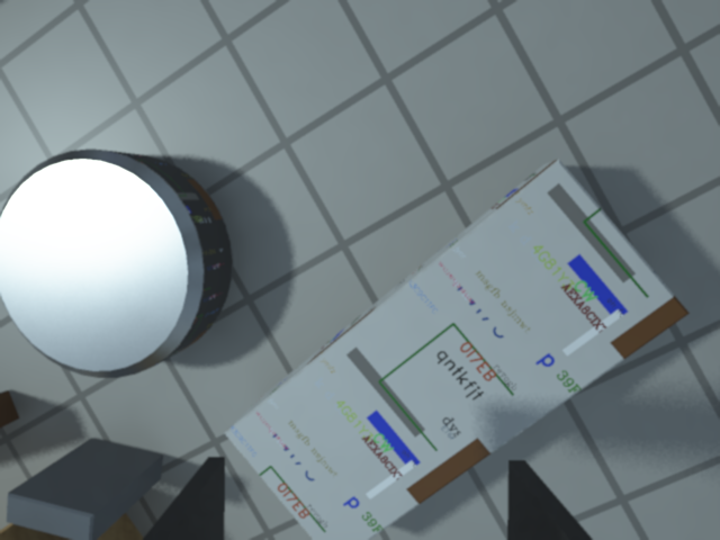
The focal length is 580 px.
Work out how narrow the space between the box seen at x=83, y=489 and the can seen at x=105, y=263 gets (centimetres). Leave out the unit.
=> 4.2
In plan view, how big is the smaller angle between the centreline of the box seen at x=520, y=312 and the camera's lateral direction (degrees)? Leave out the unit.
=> 41
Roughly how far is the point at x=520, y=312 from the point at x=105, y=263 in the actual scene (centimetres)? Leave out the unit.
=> 14.5
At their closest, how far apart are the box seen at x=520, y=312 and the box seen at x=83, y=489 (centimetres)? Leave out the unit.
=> 5.1
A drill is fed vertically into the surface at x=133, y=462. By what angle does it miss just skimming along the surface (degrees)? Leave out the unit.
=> 0
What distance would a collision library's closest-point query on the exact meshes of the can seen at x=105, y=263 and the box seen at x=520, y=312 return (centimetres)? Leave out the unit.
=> 3.5
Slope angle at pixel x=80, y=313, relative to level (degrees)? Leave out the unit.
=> 0
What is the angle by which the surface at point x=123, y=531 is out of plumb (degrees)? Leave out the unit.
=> 0
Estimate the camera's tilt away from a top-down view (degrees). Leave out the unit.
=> 12
